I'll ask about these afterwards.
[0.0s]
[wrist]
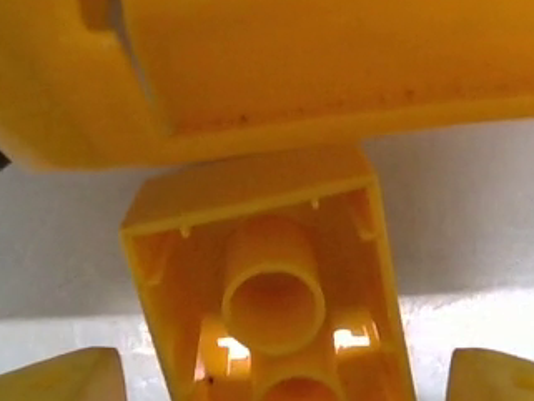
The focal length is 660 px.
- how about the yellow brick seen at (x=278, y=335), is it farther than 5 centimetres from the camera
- yes
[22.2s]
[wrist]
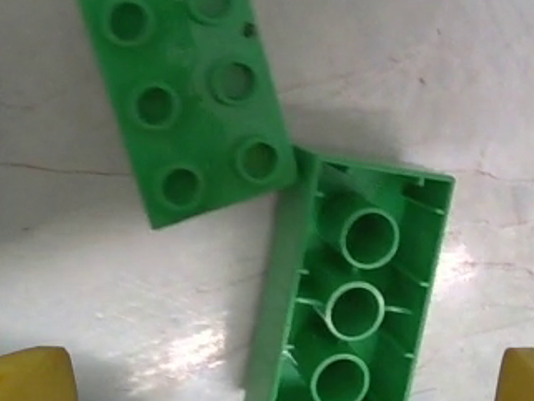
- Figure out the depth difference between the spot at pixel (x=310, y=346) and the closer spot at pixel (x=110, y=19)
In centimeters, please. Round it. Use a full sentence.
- With the spot at pixel (x=110, y=19) set to zero depth, the spot at pixel (x=310, y=346) sits at 3 centimetres.
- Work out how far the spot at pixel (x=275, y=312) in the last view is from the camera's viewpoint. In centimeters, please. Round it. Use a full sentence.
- From where the picture was taken, the spot at pixel (x=275, y=312) in the last view is about 14 centimetres away.
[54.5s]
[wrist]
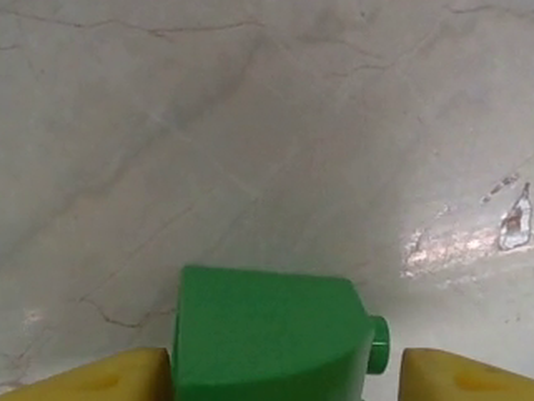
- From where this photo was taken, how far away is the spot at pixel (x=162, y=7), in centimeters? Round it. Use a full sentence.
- The spot at pixel (x=162, y=7) lies at roughly 9 centimetres from the camera.
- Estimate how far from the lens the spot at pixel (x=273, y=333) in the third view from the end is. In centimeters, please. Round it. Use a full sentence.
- The z-distance from the camera to the spot at pixel (x=273, y=333) in the third view from the end is 8 centimetres.
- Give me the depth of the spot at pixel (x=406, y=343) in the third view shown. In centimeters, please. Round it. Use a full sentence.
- As far as I can tell, the spot at pixel (x=406, y=343) in the third view shown is 12 centimetres from the camera.
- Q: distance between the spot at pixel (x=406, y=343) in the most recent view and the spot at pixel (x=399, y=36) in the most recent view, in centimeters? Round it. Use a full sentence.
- The spot at pixel (x=406, y=343) in the most recent view and the spot at pixel (x=399, y=36) in the most recent view are 5 centimetres apart.
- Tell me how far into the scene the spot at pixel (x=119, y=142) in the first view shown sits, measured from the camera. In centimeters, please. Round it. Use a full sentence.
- Looking through the camera, the spot at pixel (x=119, y=142) in the first view shown is about 6 centimetres away.
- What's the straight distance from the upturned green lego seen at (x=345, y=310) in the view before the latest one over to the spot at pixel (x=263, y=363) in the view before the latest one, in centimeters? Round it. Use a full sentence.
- The actual distance between the upturned green lego seen at (x=345, y=310) in the view before the latest one and the spot at pixel (x=263, y=363) in the view before the latest one is close to 2 centimetres.
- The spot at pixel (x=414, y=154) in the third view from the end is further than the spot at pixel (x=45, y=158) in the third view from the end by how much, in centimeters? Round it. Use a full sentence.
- Relative to the camera, the spot at pixel (x=414, y=154) in the third view from the end is deeper than the spot at pixel (x=45, y=158) in the third view from the end by 4 centimetres.
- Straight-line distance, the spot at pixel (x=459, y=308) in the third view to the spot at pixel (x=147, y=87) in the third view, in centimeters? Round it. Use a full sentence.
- The direct distance between the spot at pixel (x=459, y=308) in the third view and the spot at pixel (x=147, y=87) in the third view works out to 7 centimetres.
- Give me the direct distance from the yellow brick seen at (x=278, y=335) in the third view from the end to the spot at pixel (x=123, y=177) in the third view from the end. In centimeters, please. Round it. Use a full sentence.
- Measured point to point, the yellow brick seen at (x=278, y=335) in the third view from the end and the spot at pixel (x=123, y=177) in the third view from the end are 4 centimetres apart.
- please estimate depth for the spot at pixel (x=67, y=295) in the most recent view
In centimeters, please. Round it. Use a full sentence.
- From where the picture was taken, the spot at pixel (x=67, y=295) in the most recent view is about 11 centimetres away.
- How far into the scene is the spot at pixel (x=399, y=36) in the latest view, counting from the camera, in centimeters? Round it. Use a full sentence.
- Seen from the camera, the spot at pixel (x=399, y=36) in the latest view lies at a depth of 10 centimetres.
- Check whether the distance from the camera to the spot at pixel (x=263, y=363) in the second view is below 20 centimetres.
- yes
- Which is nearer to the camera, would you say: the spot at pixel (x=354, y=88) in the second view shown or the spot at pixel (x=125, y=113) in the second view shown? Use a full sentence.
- Of the spot at pixel (x=125, y=113) in the second view shown and the spot at pixel (x=354, y=88) in the second view shown, the one nearer the lens is the spot at pixel (x=125, y=113) in the second view shown.
